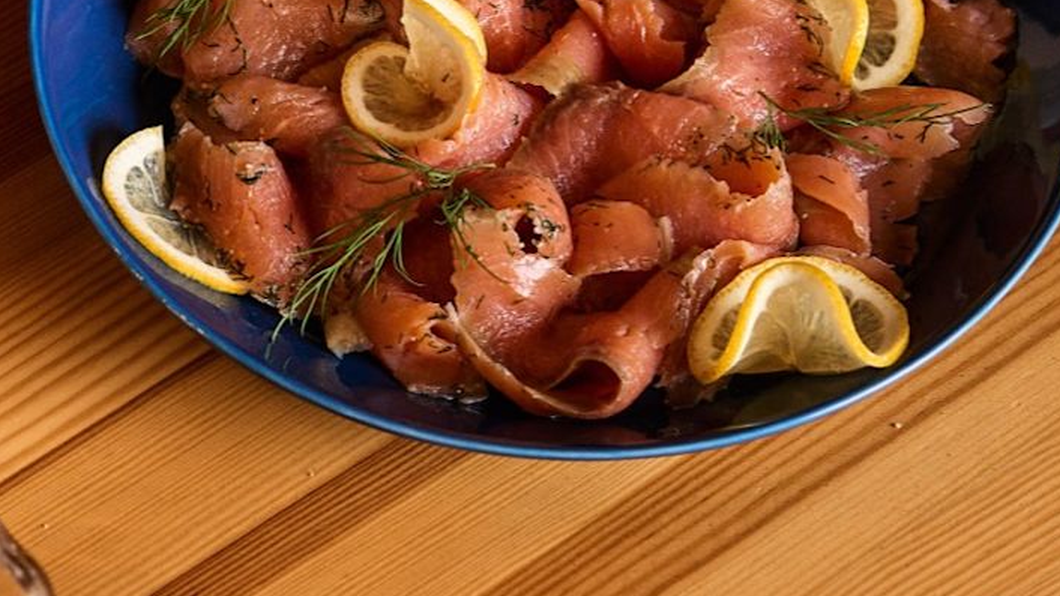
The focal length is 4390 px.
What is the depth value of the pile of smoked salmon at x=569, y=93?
103.4 centimeters
